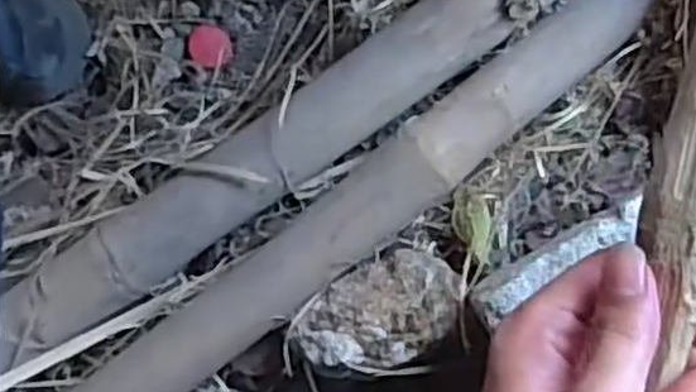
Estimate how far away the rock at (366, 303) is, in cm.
55.8
